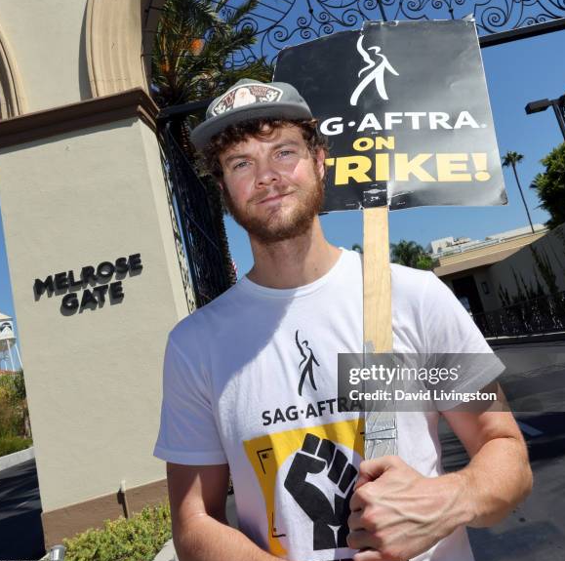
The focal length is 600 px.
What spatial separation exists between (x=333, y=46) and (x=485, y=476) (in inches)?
60.0

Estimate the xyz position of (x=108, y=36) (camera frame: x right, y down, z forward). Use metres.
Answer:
(-1.84, -2.58, 6.41)

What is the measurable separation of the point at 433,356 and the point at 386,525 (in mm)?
480

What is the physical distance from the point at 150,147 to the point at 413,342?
5589 millimetres

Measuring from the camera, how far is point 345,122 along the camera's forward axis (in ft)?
6.40

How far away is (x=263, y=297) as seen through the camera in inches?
66.2

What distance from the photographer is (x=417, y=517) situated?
4.15 feet

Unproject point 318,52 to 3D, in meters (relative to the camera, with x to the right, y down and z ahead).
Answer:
(0.13, -0.82, 2.17)

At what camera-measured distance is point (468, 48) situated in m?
1.93

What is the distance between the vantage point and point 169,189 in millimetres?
7095

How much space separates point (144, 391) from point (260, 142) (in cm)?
474

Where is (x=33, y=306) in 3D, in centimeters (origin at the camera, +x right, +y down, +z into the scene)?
(-258, 27, 625)

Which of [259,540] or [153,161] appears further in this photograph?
[153,161]

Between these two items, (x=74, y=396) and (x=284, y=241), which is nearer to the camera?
(x=284, y=241)

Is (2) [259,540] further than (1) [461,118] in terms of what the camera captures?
No

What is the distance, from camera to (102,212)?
6310mm

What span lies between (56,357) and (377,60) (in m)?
5.15

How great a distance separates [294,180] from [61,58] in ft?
19.1

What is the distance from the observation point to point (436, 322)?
155 cm

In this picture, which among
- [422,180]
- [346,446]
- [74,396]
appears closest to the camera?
[346,446]

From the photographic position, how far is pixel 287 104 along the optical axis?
169 cm

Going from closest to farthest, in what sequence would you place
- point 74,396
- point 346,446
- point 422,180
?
point 346,446
point 422,180
point 74,396

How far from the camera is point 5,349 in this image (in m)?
63.1
